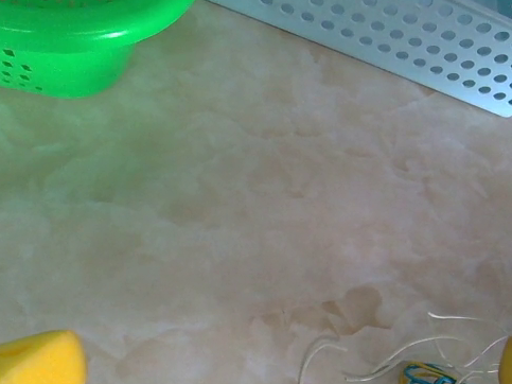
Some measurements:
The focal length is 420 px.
[request] I want to know the distance between the gripper fingertips and the pale blue basket near 452,17.
[reply] Roughly 24.7 centimetres.
[request] do i go right to grab the green basket near 54,15? Yes or no?
[reply] No.
[request] What is the depth gap between the gripper fingertips and the green basket near 54,15, along the approach direction only?
[reply] About 8.1 centimetres.
